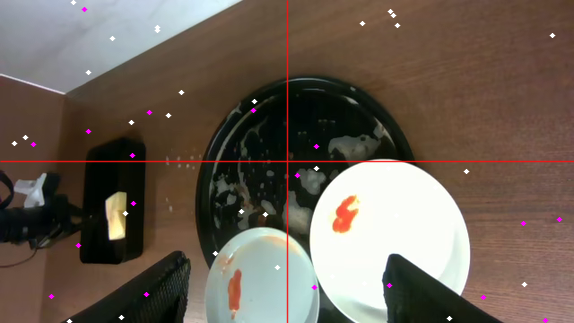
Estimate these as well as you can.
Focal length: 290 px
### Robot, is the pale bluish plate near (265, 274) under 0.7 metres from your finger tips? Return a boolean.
True

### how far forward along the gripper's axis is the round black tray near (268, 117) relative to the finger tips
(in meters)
Approximately 0.393 metres

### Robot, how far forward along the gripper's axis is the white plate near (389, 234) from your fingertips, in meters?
Approximately 0.206 metres

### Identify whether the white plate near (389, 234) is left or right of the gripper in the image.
Right

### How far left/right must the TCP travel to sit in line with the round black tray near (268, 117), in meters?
Left: 0.029 metres

